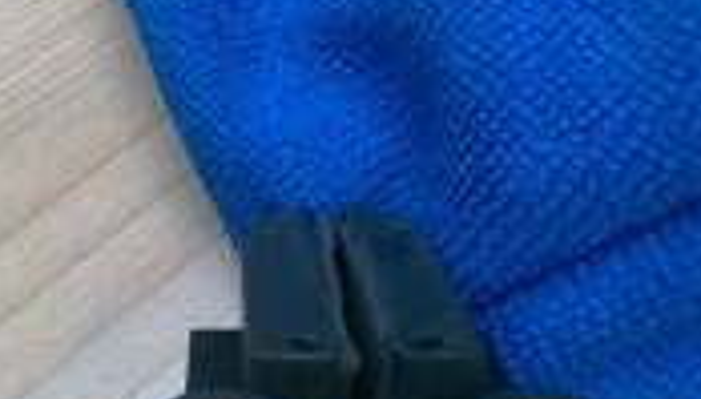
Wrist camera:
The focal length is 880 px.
the point at column 425, row 70 or the point at column 122, row 159 farther away: The point at column 122, row 159
the point at column 469, row 82 range from camera: 10.0 centimeters
direct distance the point at column 489, row 66–the point at column 122, row 159: 5.8 centimeters
line length the point at column 469, row 82 to the point at column 485, row 328: 2.7 centimeters
distance camera to the point at column 489, row 66: 10.0 centimeters
